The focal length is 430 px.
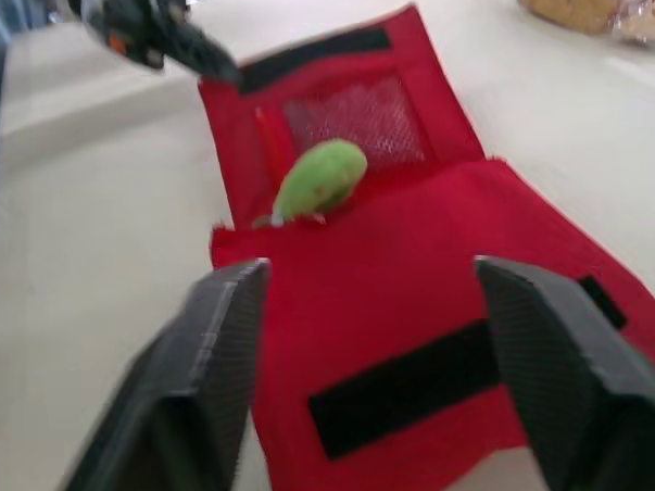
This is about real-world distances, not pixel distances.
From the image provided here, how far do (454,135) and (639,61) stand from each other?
26.1cm

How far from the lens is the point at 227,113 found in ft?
1.06

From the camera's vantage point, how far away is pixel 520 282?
0.08m

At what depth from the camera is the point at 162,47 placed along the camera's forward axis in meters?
0.33

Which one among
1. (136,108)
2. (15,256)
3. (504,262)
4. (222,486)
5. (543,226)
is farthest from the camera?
(136,108)

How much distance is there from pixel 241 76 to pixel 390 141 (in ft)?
0.43

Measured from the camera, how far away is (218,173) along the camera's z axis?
0.33 meters

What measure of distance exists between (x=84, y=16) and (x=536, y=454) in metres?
0.40

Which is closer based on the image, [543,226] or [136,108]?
[543,226]

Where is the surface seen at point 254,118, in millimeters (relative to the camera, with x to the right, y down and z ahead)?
(-54, -94, 315)

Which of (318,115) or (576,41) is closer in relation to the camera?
(318,115)

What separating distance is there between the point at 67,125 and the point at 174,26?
0.15 m

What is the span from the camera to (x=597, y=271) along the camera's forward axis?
0.595 feet

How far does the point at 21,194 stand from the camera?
32.3cm

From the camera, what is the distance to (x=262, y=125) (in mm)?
308

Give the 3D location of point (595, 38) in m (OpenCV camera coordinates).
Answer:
(0.281, -0.217, 0.441)

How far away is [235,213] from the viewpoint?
29.0 centimetres

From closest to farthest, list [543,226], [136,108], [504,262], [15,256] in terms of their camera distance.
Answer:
[504,262], [543,226], [15,256], [136,108]

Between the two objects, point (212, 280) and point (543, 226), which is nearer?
point (212, 280)

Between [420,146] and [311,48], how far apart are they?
0.12 m

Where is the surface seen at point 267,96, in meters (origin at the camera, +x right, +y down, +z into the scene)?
(-0.045, -0.113, 0.321)

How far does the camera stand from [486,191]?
0.740ft

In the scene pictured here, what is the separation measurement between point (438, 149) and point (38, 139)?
34.7cm
